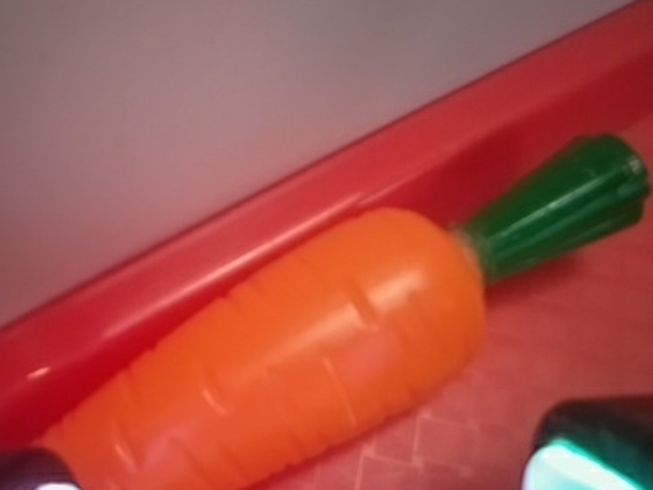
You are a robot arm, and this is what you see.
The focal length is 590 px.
[INFO] farther item, the point at (192, 416) vs the point at (487, 387): The point at (487, 387)
[INFO] sensor-to-point at (639, 68) distance: 11.0 cm
[INFO] estimated depth of the point at (435, 485): 8.6 cm
